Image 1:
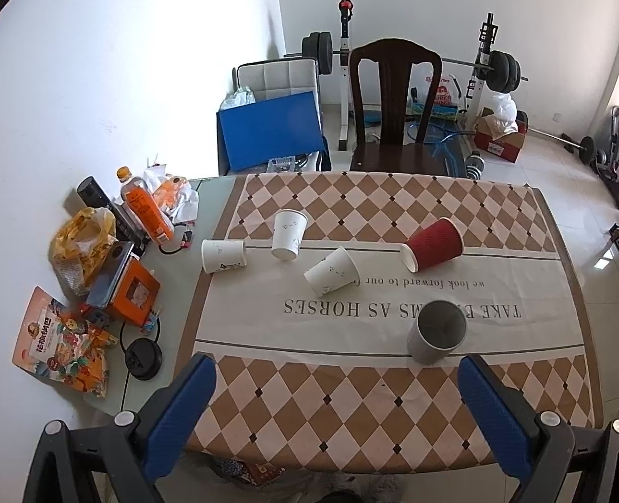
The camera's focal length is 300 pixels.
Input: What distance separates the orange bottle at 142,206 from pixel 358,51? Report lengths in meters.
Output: 1.092 m
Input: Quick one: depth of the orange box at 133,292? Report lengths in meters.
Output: 0.550 m
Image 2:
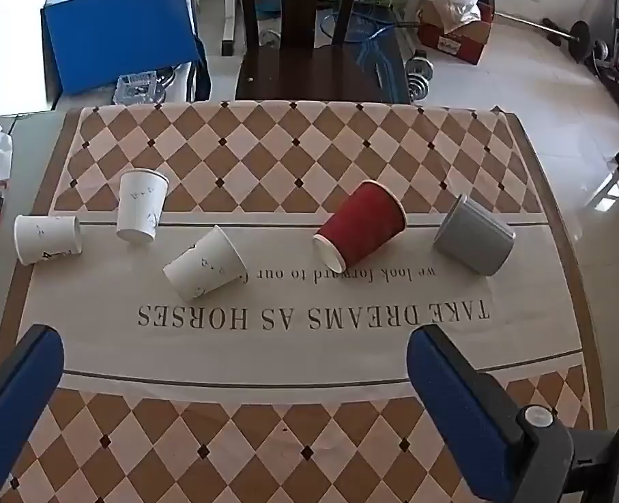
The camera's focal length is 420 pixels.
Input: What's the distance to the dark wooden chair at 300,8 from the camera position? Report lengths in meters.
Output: 1.209 m
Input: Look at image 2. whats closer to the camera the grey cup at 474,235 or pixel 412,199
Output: the grey cup at 474,235
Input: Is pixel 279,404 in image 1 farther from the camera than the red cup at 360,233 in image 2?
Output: nope
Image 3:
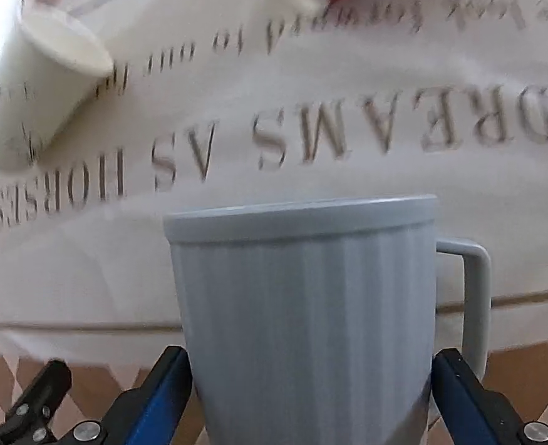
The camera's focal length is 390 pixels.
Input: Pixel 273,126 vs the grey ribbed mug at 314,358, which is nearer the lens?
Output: the grey ribbed mug at 314,358
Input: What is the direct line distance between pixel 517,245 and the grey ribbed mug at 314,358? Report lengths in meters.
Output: 0.131 m
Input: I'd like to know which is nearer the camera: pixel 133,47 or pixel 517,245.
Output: pixel 517,245
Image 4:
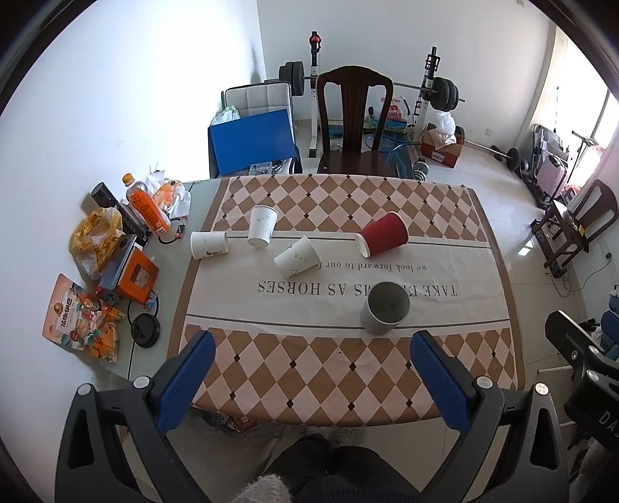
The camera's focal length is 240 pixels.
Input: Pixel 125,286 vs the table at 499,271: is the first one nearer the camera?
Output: yep
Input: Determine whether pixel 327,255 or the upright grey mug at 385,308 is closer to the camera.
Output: the upright grey mug at 385,308
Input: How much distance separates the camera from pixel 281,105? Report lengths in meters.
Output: 1.172 m
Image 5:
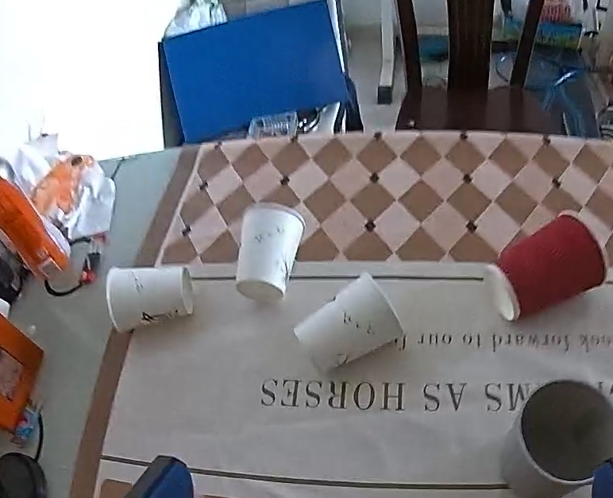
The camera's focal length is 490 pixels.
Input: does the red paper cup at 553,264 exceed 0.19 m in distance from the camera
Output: yep
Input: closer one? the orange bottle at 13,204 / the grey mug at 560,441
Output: the grey mug
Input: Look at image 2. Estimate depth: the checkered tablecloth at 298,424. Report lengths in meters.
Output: 0.486 m
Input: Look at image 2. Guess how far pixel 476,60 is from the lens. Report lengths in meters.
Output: 2.054 m
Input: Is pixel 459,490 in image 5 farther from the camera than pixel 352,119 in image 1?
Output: nope
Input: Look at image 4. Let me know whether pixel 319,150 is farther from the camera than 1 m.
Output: yep
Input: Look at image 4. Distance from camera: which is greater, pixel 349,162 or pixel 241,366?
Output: pixel 349,162
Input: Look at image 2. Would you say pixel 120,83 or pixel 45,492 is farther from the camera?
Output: pixel 120,83
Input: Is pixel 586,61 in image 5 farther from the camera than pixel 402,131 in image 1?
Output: yep
